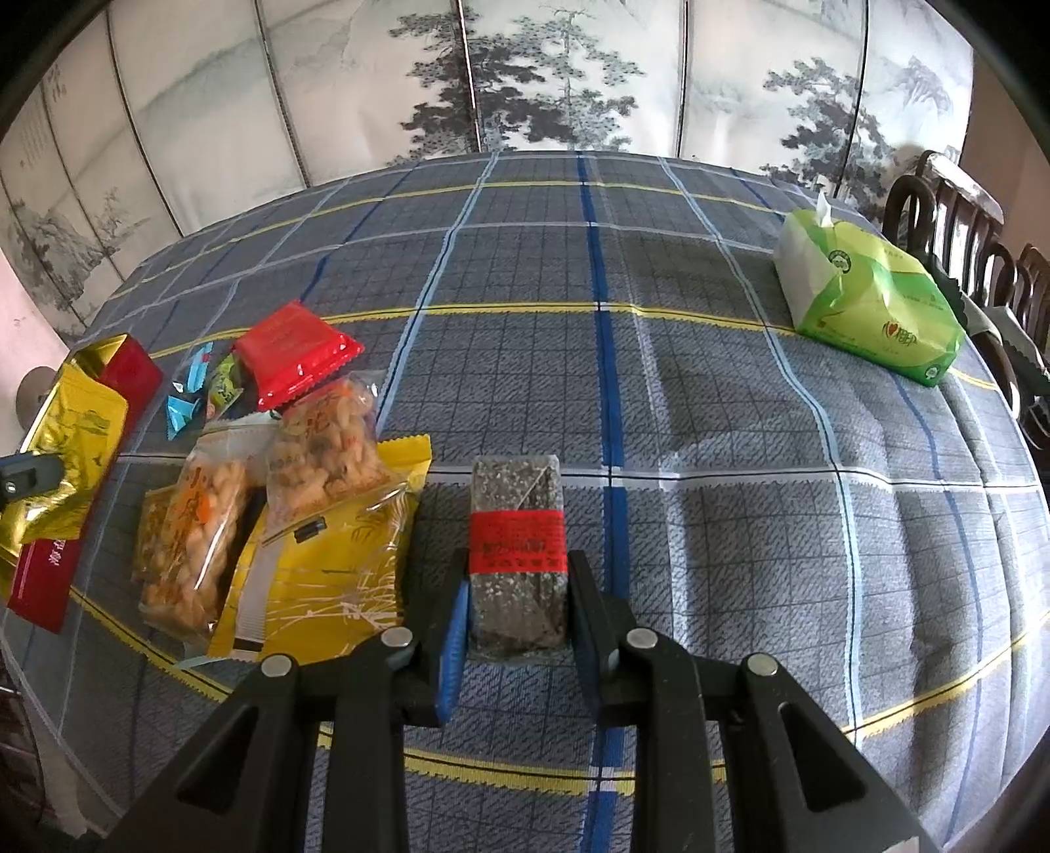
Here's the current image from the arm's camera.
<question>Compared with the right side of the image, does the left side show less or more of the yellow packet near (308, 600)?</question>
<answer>more</answer>
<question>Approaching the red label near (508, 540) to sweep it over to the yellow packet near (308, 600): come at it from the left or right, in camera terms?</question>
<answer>right</answer>
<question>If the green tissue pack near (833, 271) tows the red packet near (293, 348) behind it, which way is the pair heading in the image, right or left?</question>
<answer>right</answer>
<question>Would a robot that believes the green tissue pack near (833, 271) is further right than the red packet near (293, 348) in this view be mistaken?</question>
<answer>no</answer>
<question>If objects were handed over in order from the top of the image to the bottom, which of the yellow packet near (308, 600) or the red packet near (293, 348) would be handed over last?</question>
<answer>the yellow packet</answer>
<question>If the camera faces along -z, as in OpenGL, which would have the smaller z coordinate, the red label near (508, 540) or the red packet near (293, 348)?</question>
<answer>the red packet</answer>
